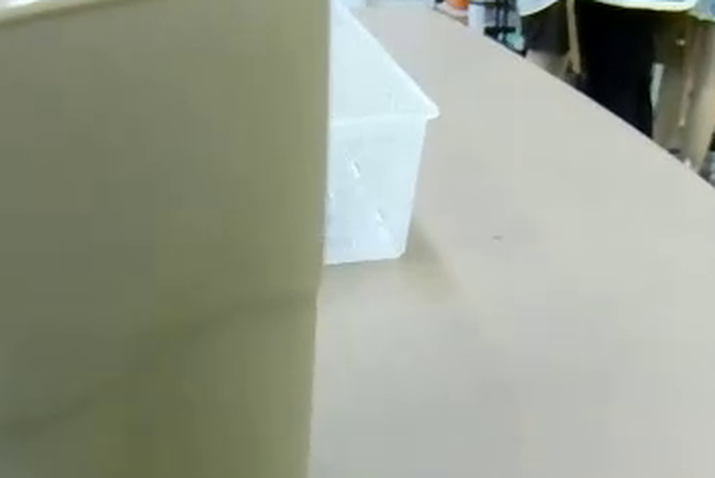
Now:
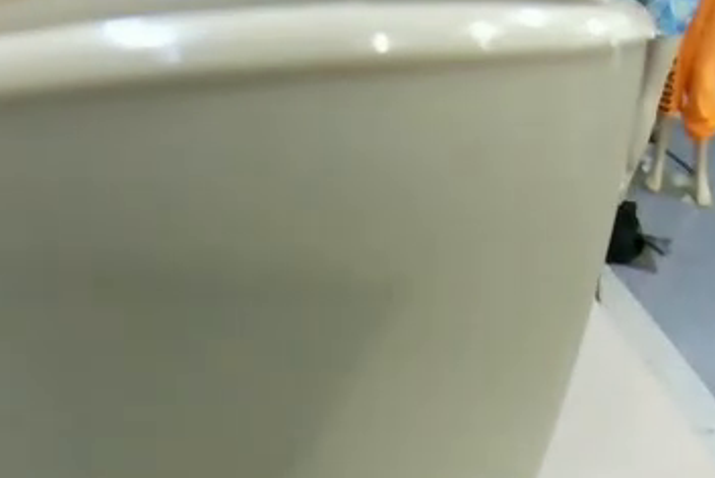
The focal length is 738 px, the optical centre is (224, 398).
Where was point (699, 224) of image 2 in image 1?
out of view
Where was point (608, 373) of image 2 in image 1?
[640, 171]
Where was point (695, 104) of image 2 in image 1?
out of view
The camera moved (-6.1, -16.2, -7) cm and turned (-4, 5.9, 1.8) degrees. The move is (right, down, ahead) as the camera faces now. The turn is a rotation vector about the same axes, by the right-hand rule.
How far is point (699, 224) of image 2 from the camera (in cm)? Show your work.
In image 1: out of view, so can't triangulate
Depth: about 224.2 cm
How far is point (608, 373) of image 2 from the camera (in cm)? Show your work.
In image 1: (640, 171)
Lens distortion: too large to triangulate
Depth: about 48.5 cm
